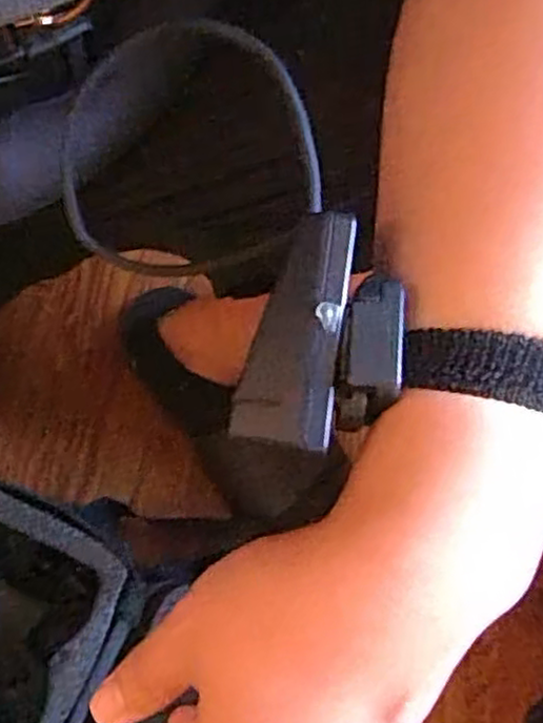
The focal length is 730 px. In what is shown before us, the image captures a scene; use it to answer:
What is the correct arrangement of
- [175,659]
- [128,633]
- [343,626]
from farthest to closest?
[128,633] > [175,659] > [343,626]

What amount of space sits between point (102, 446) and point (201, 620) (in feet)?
1.443

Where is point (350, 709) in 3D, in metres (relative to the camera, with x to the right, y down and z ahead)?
(0.022, 0.097, 0.203)

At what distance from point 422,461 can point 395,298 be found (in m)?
0.045

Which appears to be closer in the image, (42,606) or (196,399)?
(42,606)

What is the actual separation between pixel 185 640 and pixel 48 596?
39.3 cm

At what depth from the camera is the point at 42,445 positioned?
636 mm

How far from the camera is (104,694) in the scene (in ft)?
0.815

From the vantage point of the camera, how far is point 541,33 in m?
0.204

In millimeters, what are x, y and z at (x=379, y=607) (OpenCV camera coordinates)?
(28, 64, 192)

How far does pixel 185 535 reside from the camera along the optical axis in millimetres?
597

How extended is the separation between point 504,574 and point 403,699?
45 millimetres

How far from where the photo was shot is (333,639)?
19.6 cm

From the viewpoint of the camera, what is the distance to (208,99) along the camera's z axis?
318 millimetres

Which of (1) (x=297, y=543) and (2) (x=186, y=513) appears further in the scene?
(2) (x=186, y=513)

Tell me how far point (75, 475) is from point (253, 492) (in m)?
0.159

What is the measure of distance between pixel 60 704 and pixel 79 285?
1.261ft

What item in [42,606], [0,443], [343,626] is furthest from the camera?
[0,443]

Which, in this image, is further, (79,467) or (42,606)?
(79,467)

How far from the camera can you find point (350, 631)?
0.194m

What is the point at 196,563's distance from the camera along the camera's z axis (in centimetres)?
58.1

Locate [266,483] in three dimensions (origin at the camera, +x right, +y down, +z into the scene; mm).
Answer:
(-5, 101, 599)

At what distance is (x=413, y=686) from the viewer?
20.4 cm
